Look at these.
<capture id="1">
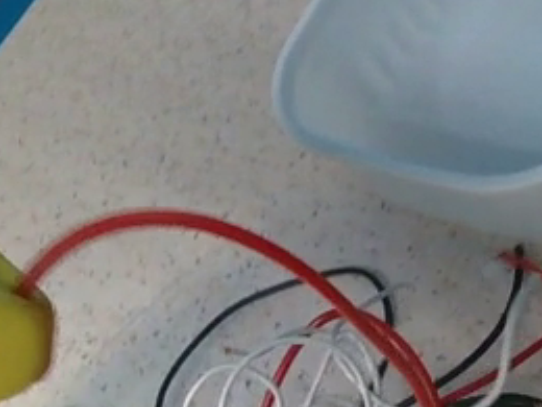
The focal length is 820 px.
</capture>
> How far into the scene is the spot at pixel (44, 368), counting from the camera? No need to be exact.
Roughly 15cm
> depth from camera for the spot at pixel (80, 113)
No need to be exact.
Roughly 54cm
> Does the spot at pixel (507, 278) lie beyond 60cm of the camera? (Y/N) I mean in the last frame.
N
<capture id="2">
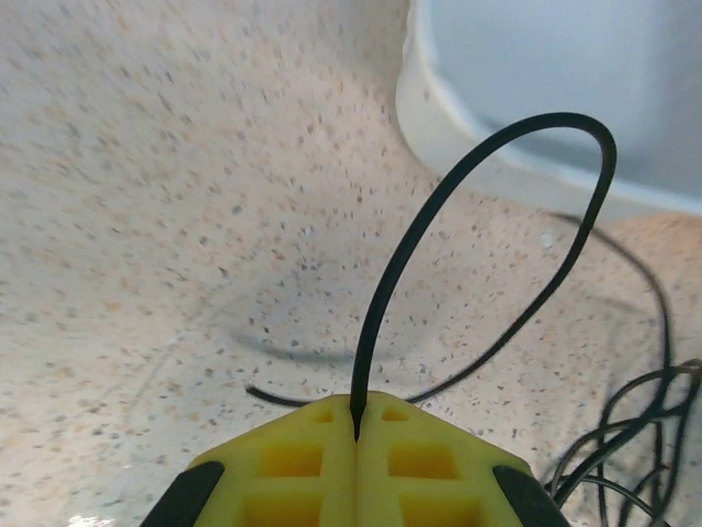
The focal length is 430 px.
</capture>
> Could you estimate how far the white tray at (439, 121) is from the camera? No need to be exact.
Roughly 15cm
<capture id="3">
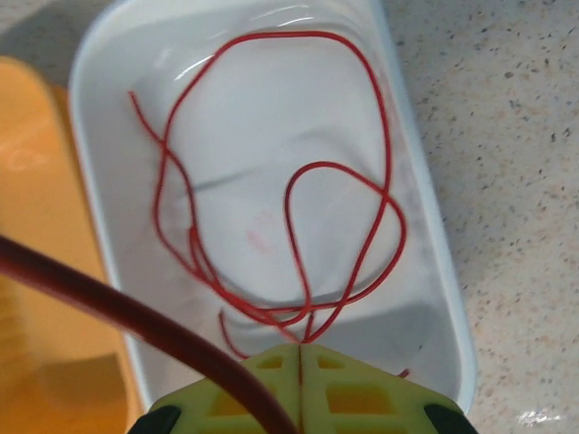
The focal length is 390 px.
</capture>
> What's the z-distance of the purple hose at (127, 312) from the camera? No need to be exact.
Roughly 5cm
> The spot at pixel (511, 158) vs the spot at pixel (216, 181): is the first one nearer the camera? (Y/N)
Y
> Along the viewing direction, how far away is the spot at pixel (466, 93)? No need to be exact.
Roughly 20cm
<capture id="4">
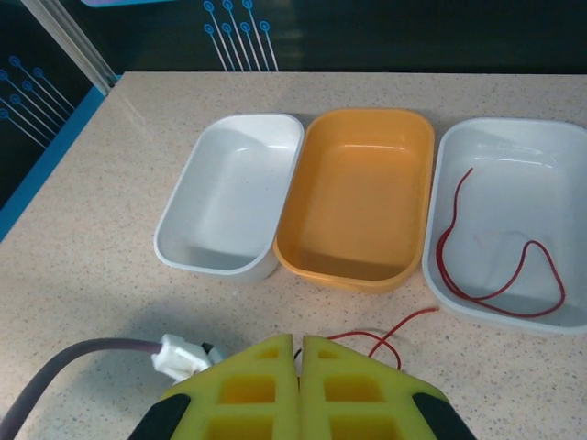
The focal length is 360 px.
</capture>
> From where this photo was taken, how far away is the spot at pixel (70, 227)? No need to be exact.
Roughly 59cm
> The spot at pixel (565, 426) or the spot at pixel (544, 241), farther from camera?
The spot at pixel (544, 241)
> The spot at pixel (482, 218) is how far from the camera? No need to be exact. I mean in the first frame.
Roughly 29cm
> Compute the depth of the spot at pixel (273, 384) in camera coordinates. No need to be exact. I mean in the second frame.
Roughly 18cm
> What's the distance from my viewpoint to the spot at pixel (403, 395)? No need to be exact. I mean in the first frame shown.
Roughly 31cm
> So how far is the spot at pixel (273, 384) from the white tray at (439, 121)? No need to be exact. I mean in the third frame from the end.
Roughly 12cm
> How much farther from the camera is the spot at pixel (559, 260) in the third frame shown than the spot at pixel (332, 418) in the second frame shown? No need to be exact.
11cm
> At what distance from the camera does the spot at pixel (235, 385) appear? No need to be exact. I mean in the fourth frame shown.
Roughly 7cm
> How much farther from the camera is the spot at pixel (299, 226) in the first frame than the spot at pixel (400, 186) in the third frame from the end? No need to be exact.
19cm
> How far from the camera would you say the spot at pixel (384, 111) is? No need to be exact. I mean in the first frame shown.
Roughly 38cm
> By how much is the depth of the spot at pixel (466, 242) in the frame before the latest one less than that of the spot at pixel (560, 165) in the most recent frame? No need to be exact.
21cm
